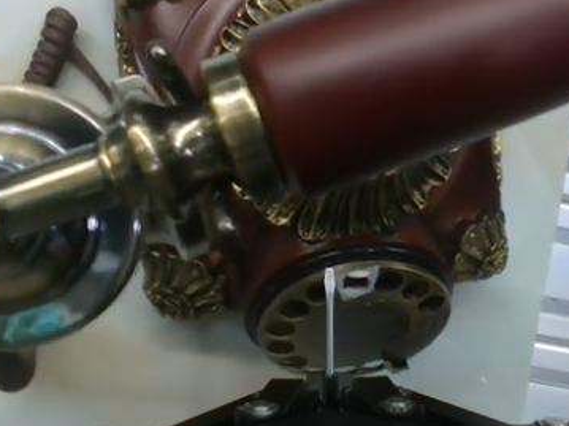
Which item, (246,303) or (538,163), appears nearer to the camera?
(246,303)

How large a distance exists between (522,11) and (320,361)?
21.6 centimetres

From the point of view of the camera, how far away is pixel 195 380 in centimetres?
38.2

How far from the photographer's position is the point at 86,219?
154mm

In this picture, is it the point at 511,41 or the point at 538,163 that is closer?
the point at 511,41

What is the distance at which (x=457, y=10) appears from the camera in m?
0.119

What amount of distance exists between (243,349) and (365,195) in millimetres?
154

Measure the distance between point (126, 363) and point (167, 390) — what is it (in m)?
0.025

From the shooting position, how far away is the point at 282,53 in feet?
0.399

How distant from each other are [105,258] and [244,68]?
0.057 m

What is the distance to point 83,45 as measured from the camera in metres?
0.365

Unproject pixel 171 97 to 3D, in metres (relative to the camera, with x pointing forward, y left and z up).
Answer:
(0.131, 0.020, 0.021)

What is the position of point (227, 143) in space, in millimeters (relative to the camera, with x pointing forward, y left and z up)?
(123, 10, 12)

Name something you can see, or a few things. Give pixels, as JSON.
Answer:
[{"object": "thin metal pin", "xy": [330, 319]}]

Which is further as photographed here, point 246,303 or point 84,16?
point 84,16

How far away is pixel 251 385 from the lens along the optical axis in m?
0.384

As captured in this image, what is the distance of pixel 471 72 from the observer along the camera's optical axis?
120mm

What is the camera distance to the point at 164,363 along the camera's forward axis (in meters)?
0.380
